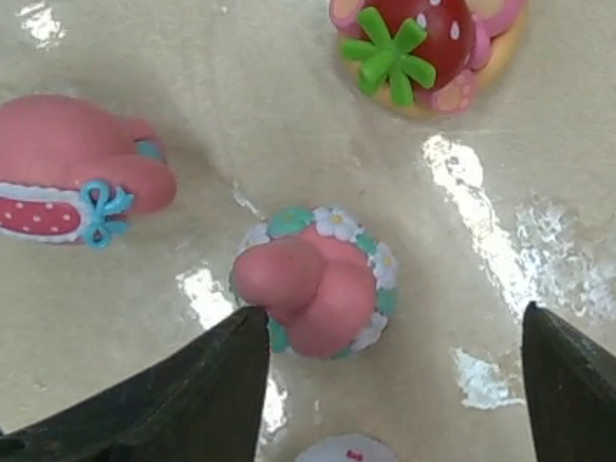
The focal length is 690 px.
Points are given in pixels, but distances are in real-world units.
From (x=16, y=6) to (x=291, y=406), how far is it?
153mm

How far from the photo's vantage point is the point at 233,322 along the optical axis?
0.438ft

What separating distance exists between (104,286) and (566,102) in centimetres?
16.1

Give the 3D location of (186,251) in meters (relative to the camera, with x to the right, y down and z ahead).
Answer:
(-0.038, 0.007, 0.227)

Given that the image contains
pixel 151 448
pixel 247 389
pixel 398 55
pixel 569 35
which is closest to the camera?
pixel 151 448

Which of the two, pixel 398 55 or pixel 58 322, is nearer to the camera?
pixel 398 55

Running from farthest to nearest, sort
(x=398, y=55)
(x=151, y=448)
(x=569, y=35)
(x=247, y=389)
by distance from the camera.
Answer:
1. (x=569, y=35)
2. (x=398, y=55)
3. (x=247, y=389)
4. (x=151, y=448)

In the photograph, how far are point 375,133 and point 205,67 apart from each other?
5.7 cm

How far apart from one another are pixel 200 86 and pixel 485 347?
0.125 m

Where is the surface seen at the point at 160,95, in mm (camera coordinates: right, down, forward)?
(-46, -43, 225)

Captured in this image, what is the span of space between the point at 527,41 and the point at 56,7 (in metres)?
0.149

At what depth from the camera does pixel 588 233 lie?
0.719 ft

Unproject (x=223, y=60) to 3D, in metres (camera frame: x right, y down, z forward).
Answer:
(-0.026, -0.054, 0.223)

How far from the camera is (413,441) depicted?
0.226 m

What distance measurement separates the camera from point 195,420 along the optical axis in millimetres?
98

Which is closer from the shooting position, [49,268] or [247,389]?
[247,389]

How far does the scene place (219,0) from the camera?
22.2 cm

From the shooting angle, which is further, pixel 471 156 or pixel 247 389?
pixel 471 156

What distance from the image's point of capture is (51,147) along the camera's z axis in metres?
0.174

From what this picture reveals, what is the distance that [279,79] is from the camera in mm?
223

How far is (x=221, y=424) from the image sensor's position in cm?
11.1

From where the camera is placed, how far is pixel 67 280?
23.0cm

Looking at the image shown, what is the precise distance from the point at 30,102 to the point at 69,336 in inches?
3.25
